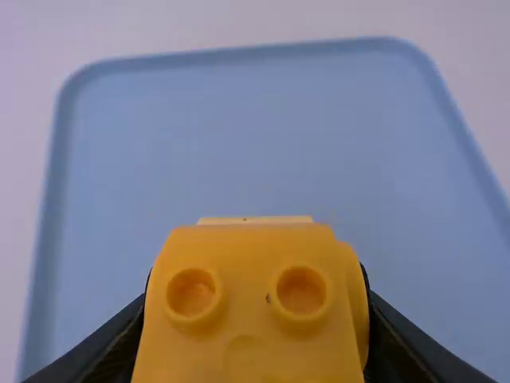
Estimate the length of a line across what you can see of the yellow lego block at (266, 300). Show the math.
True size ≈ 5.6 cm
Opposite edges: (146, 300), (366, 300)
Apparent size = 366 - 146 = 220 px
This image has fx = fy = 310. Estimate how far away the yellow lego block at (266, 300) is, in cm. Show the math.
Depth = focal length · true size / apparent size = 310 · 5.6 / 220 = 7.9 cm
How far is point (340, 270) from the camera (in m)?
0.076
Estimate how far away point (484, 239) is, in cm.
18.5
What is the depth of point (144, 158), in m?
0.205
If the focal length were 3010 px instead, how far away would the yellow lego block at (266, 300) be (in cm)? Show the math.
Depth = focal length · true size / apparent size = 3010 · 5.6 / 220 = 76.6 cm
